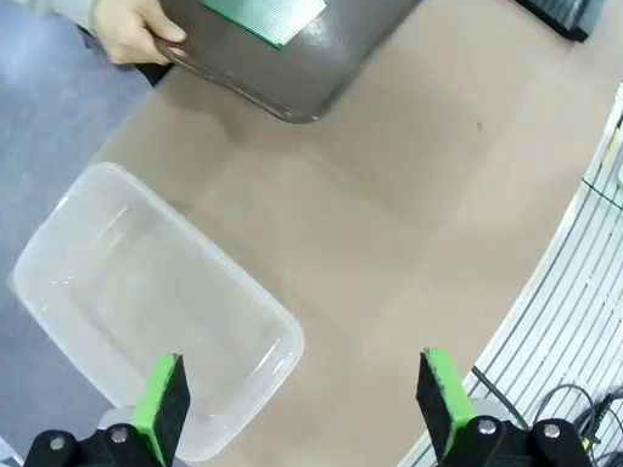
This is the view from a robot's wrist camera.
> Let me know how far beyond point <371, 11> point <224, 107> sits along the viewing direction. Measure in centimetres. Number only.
17.9
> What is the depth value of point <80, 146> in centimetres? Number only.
148.3
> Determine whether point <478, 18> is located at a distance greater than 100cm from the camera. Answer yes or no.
no
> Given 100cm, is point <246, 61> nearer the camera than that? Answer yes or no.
yes
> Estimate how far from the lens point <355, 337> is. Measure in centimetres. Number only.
55.2
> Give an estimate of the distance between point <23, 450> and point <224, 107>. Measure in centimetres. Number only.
156.1
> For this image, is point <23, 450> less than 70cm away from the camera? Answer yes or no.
no
